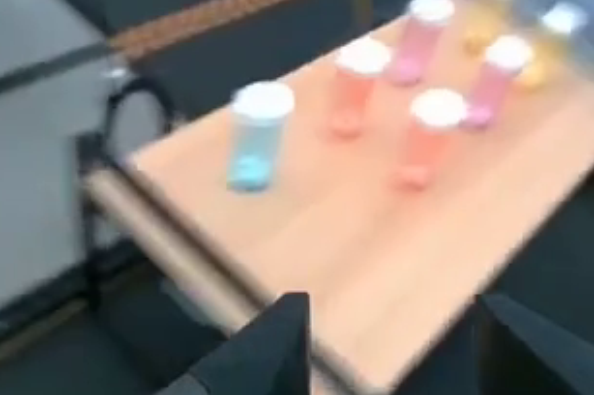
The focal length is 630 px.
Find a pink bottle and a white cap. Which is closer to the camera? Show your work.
Pink bottle: at (432, 8), depth: about 42.0 cm
White cap: at (436, 109), depth: about 35.7 cm
Compare the depths: 35.7 < 42.0
Closer: white cap
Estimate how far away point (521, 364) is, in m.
0.083
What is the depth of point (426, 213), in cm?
38.3
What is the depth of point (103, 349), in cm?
43.8
